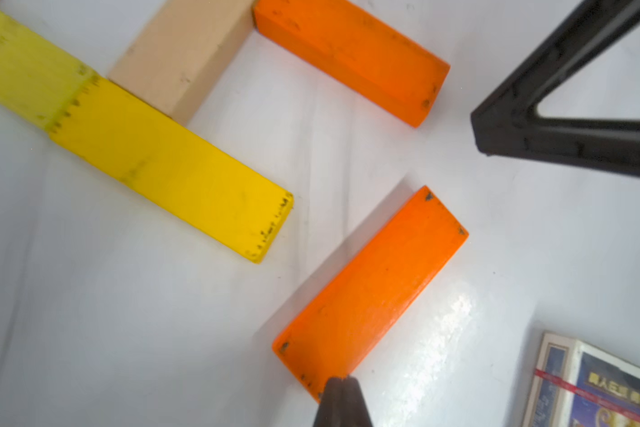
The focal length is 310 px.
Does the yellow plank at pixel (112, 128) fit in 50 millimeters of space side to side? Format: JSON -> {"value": true}
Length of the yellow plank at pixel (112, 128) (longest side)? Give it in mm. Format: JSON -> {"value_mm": 89}
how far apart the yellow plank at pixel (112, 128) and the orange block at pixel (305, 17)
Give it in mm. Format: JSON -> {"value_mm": 90}
